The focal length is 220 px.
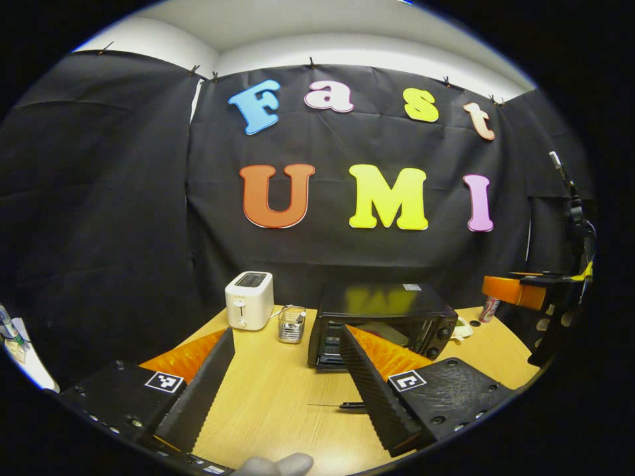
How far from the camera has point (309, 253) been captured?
81.9 cm

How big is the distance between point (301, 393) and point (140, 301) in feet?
2.120

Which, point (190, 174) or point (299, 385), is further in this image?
point (190, 174)

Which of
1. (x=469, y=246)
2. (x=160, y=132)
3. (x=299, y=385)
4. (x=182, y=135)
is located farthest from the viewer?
(x=469, y=246)

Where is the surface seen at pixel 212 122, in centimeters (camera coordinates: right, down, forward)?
(-46.1, -61.6, 75.2)

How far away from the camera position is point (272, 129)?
0.779 metres

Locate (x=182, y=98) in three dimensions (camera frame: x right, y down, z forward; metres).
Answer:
(-0.567, -0.724, 0.597)

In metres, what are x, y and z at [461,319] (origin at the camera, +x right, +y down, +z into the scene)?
(0.533, 0.323, 0.579)

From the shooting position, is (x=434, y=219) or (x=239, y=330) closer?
(x=239, y=330)

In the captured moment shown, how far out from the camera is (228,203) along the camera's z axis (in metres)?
0.796

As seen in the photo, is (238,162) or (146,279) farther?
(238,162)

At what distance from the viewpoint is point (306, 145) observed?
79.0cm

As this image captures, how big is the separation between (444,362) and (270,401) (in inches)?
16.03

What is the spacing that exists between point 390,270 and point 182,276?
845mm

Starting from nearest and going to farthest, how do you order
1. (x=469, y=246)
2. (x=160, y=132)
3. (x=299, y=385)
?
(x=299, y=385) < (x=160, y=132) < (x=469, y=246)

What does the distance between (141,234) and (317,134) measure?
2.653 feet

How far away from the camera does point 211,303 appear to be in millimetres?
835

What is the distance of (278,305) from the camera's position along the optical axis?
2.504 ft

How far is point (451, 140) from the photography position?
0.752 m

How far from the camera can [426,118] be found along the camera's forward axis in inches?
30.04

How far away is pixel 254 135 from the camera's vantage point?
2.564ft

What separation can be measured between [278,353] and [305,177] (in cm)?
70.1

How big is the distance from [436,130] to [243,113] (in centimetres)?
90.5
